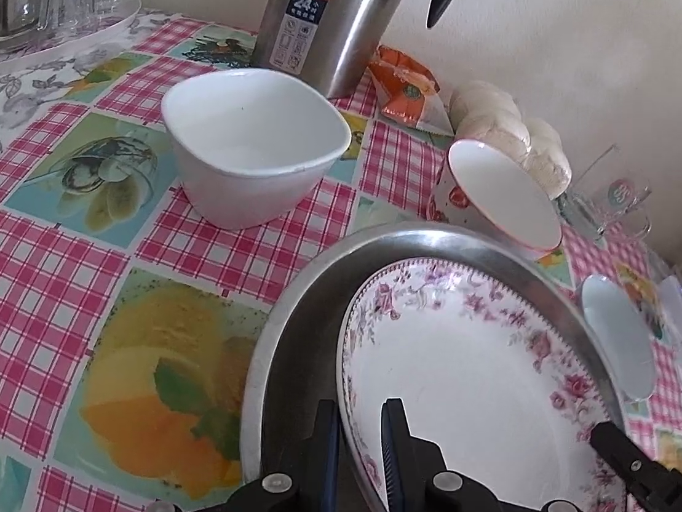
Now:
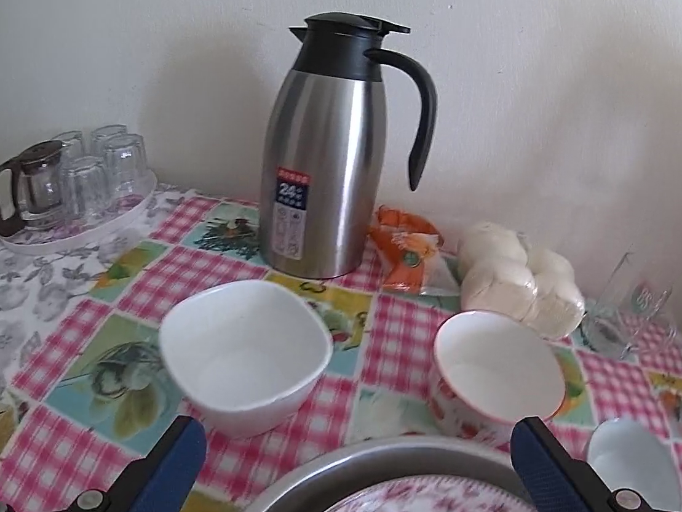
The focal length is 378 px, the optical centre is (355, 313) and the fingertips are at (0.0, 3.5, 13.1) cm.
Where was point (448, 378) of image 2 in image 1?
[462, 187]
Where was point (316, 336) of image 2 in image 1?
[335, 123]
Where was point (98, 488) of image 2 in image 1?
[61, 292]
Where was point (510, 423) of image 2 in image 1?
[520, 242]
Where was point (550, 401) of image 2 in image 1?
[549, 238]
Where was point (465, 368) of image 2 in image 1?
[477, 183]
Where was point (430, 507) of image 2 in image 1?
[461, 302]
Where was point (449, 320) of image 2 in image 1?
[460, 142]
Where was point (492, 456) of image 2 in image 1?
[515, 259]
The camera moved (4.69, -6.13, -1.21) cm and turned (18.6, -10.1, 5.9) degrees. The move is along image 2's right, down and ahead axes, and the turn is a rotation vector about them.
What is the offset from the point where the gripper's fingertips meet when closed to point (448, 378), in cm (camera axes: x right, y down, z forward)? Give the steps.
Same point in image 1: (462, 187)
Lens distortion: too large to triangulate
Depth ≈ 24.9 cm
Right of the camera ≈ 6.3 cm
Down from the camera ≈ 4.4 cm
From the fingertips = (right, down, depth) − fingertips = (6.3, 4.4, 24.9) − (0.0, 3.5, 13.1) = (6.3, 0.9, 11.8) cm
Would the fingertips close on that exact spot? no
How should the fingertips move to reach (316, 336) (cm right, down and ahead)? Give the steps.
Same point in image 1: (335, 123)
Lens distortion: too large to triangulate
Depth ≈ 26.5 cm
Right of the camera = (x − centre x) × depth ÷ focal length = (316 − 355) × 26.5 ÷ 378 = -2.7 cm
Down from the camera = (y − centre y) × depth ÷ focal length = (336 − 313) × 26.5 ÷ 378 = 1.6 cm
From the fingertips = (right, down, depth) − fingertips = (-2.7, 1.6, 26.5) − (0.0, 3.5, 13.1) = (-2.7, -1.9, 13.4) cm
Would the fingertips close on that exact spot? no
